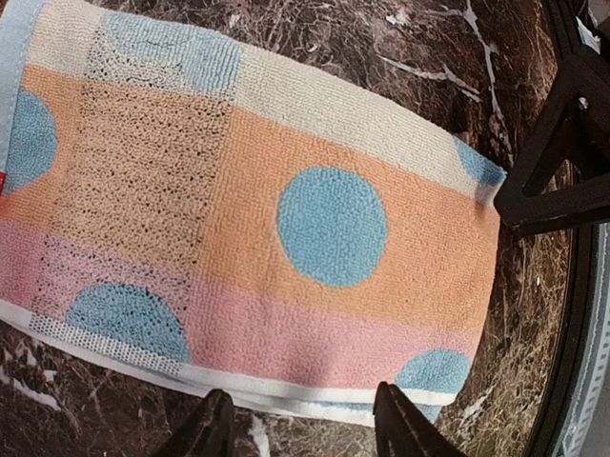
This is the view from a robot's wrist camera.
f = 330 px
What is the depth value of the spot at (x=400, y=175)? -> Roughly 12.8 cm from the viewpoint.
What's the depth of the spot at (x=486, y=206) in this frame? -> Around 14.3 cm.
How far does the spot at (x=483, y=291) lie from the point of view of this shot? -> Estimated at 14.4 cm.
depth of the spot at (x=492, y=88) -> About 17.0 cm.
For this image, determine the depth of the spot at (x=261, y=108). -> Approximately 11.1 cm.
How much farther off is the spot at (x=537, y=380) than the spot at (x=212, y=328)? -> About 6.5 cm further away.
